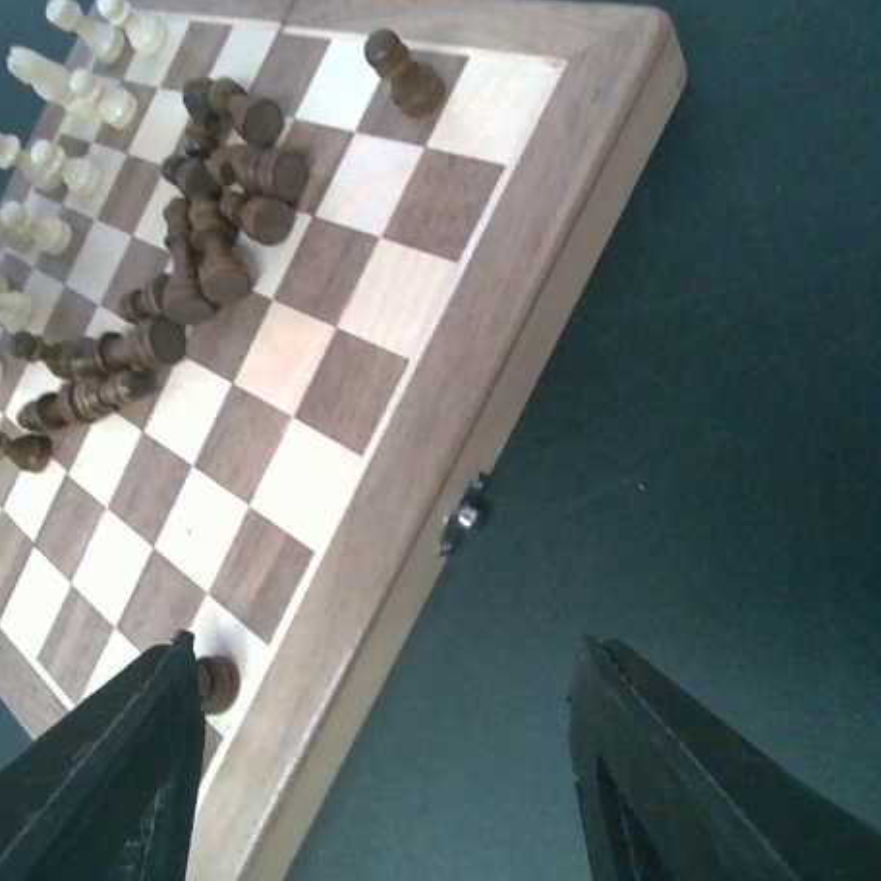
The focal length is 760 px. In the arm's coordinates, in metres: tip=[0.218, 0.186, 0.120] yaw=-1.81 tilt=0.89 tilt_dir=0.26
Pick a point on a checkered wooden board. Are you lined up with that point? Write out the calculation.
Checkered wooden board: at (192, 512)
Going straight down, the gripper lands at: (621, 666)
Offset right in the picture ≈ -0.126 m
Offset up in the picture ≈ 0.048 m
Picture right, in the arm's axes = (cos(yaw), sin(yaw)) = (cos(-1.81), sin(-1.81)) = (-0.237, -0.972)
Picture up, in the arm's axes = (-sin(yaw), cos(yaw)) = (0.972, -0.237)
Move = offset right · picture right + offset up · picture up = -0.126 · (-0.237, -0.972) + 0.048 · (0.972, -0.237) = (0.077, 0.111) m
Goal = tip + move = (0.218, 0.186) + (0.077, 0.111) = (0.295, 0.297) m
Length of the move = √(0.077² + 0.111²) = 0.135 m
Lined up (within 0.02 m)? 0.135 ≥ 0.02, so no
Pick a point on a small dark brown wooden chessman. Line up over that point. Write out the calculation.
Small dark brown wooden chessman: at (416, 84)
Going straight down, the gripper lands at: (621, 666)
Offset right in the picture ≈ -0.033 m
Offset up in the picture ≈ 0.165 m
Picture right, in the arm's axes = (cos(yaw), sin(yaw)) = (cos(-1.81), sin(-1.81)) = (-0.237, -0.972)
Picture up, in the arm's axes = (-sin(yaw), cos(yaw)) = (0.972, -0.237)
Move = offset right · picture right + offset up · picture up = -0.033 · (-0.237, -0.972) + 0.165 · (0.972, -0.237) = (0.168, -0.007) m
Goal = tip + move = (0.218, 0.186) + (0.168, -0.007) = (0.386, 0.179) m
Length of the move = √(0.168² + (-0.007)²) = 0.168 m
Lined up before the move (within 0.02 m)? 0.168 ≥ 0.02, so no
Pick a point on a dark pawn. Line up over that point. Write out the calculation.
Dark pawn: at (265, 219)
Going straight down, the gripper lands at: (621, 666)
Offset right in the picture ≈ -0.089 m
Offset up in the picture ≈ 0.137 m
Picture right, in the arm's axes = (cos(yaw), sin(yaw)) = (cos(-1.81), sin(-1.81)) = (-0.237, -0.972)
Picture up, in the arm's axes = (-sin(yaw), cos(yaw)) = (0.972, -0.237)
Move = offset right · picture right + offset up · picture up = -0.089 · (-0.237, -0.972) + 0.137 · (0.972, -0.237) = (0.154, 0.054) m
Goal = tip + move = (0.218, 0.186) + (0.154, 0.054) = (0.372, 0.240) m
Length of the move = √(0.154² + 0.054²) = 0.163 m
Lined up before the move (within 0.02 m)? 0.163 ≥ 0.02, so no
